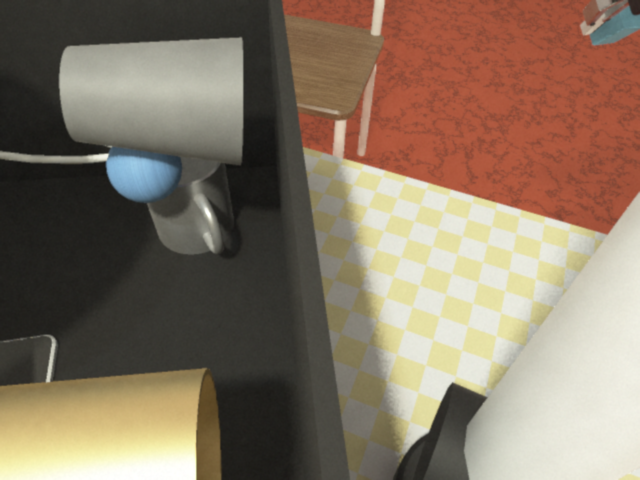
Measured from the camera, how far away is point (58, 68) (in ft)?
1.490

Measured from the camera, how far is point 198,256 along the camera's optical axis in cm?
49.2

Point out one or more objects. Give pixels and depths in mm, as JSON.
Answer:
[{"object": "cup", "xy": [157, 97], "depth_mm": 315}]

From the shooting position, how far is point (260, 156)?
56.3 centimetres

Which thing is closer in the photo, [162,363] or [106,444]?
[106,444]

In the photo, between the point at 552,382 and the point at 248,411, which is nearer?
the point at 552,382

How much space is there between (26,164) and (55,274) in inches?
5.68

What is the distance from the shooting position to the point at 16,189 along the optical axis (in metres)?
0.542

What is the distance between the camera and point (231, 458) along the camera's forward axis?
374 mm

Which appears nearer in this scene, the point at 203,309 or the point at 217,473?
the point at 217,473

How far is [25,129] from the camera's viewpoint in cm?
50.0

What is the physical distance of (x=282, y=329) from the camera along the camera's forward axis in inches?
17.46

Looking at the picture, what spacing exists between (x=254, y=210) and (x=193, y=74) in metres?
0.229

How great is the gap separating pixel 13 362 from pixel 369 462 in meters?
0.300

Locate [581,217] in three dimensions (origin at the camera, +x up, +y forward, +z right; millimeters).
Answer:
(74, 1639, 865)

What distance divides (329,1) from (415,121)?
1.020 meters

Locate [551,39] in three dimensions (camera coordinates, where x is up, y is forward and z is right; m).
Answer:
(0.955, 2.359, 1.102)

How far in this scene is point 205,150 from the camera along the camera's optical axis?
0.340 meters
